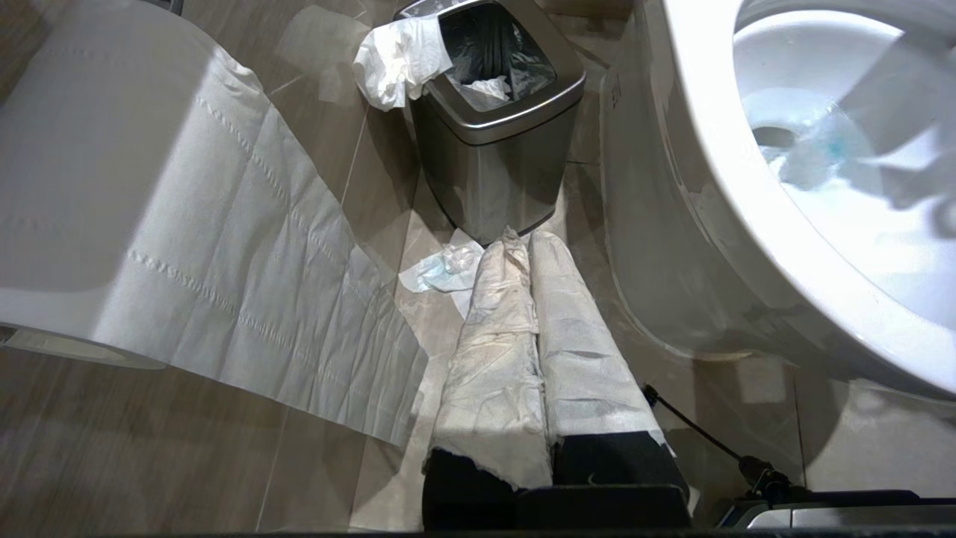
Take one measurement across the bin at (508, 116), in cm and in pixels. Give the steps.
True size ≈ 21.1 cm
Opposite edges: (415, 126), (578, 109)
Apparent size = √((578 − 415)² + (126 − 109)²) = 164 px
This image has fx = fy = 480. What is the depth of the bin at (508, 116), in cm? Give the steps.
Distance from the camera = focal length × true size / apparent size = 480 × 21.1 / 164 = 61.8 cm
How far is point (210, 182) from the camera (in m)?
0.160
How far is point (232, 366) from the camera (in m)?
0.181
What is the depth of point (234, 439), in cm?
36.7
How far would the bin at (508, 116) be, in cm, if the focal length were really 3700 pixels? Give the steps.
Distance from the camera = focal length × true size / apparent size = 3700 × 21.1 / 164 = 476.0 cm
